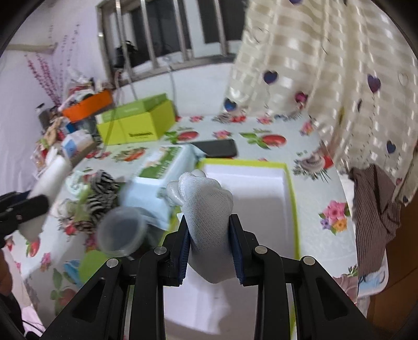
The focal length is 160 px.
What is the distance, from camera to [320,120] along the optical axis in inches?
16.21

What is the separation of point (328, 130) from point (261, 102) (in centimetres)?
25.5

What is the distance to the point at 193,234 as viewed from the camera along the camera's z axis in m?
0.097

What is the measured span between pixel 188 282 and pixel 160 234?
0.076 meters

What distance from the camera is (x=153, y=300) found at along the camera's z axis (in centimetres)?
4.6

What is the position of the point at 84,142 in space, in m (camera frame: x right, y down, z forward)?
(-0.524, -0.151, 0.518)

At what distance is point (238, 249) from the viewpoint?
0.081m

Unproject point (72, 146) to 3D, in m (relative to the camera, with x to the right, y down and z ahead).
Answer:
(-0.555, -0.127, 0.472)

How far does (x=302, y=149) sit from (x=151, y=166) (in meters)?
0.317

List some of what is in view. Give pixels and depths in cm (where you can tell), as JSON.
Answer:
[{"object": "tissue pack", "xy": [162, 167], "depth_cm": 23.4}, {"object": "grey-white work glove", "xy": [206, 209], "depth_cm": 10.1}, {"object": "clear cup", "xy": [121, 230]}]

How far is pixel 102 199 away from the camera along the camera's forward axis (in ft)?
0.794

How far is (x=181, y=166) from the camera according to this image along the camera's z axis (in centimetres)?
24.4

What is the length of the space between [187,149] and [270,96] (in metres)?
0.330

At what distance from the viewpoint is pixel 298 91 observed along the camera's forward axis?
36.7cm

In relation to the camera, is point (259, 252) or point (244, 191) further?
point (244, 191)

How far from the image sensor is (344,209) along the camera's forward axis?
0.554ft

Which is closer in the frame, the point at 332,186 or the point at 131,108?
the point at 332,186

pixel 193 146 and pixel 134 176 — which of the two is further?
pixel 193 146
